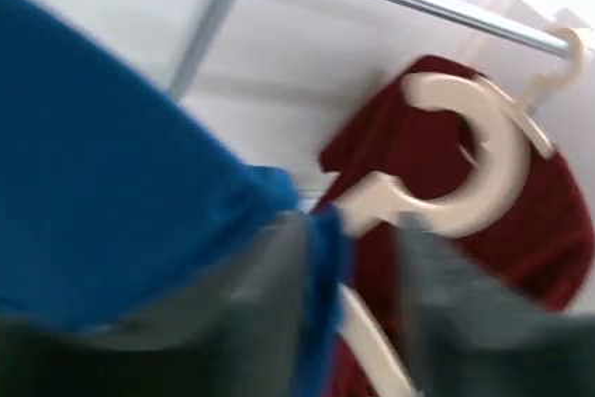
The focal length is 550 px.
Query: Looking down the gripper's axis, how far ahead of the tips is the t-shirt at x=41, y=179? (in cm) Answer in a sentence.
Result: It's 6.5 cm.
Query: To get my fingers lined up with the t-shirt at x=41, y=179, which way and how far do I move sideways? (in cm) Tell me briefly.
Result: Best guess: 14.0 cm left.
